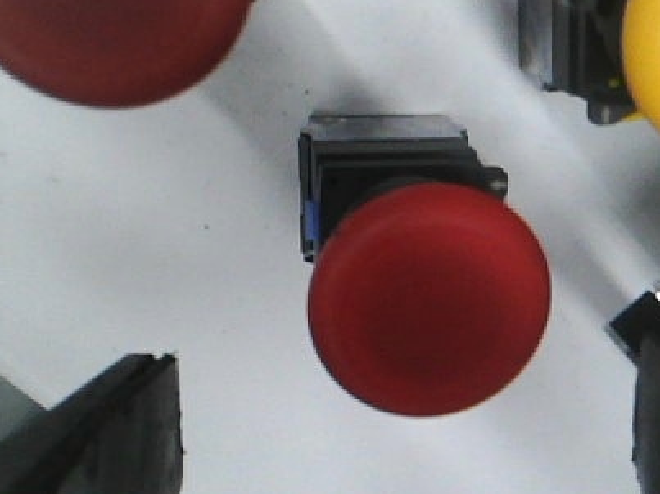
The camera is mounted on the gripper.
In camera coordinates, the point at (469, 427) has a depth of 22.0cm.
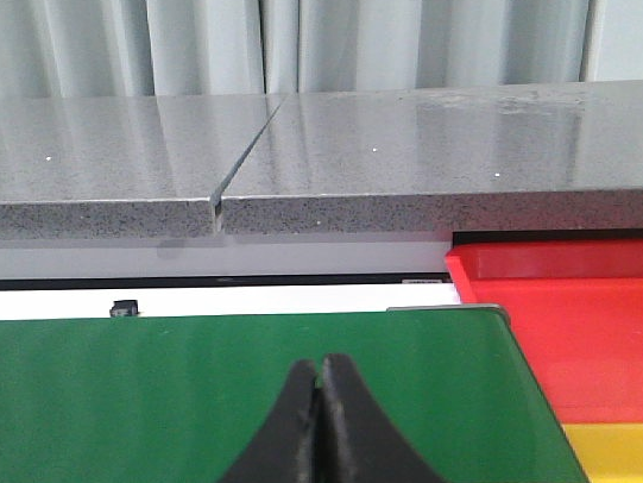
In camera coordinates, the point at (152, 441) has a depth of 28.5cm.
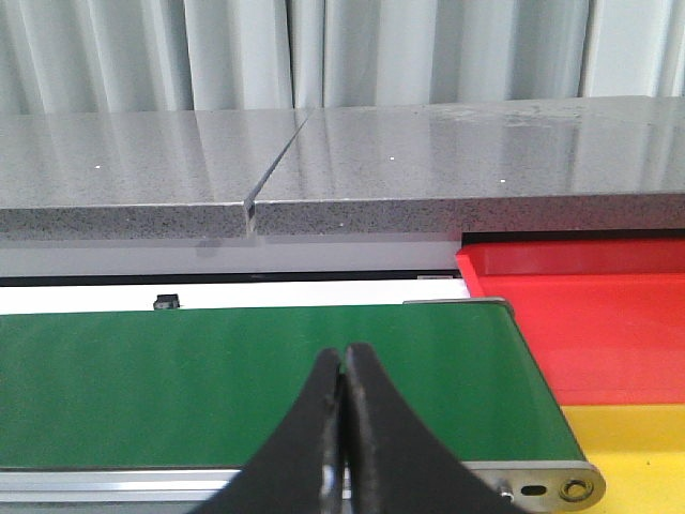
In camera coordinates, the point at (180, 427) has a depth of 28.2cm.
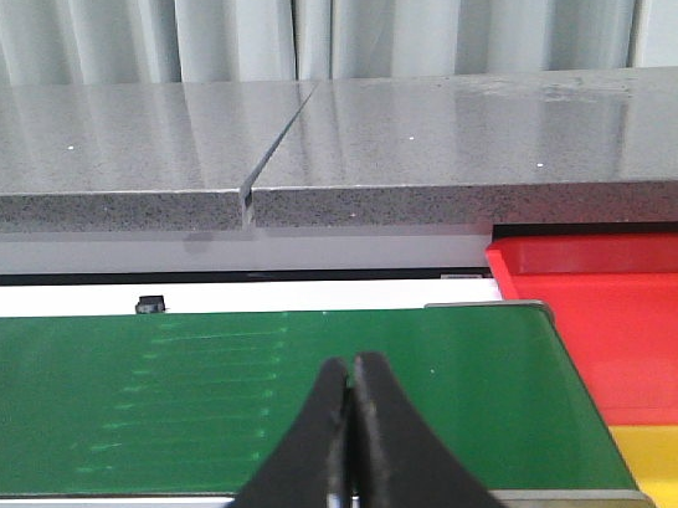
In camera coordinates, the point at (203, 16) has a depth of 109.3cm.
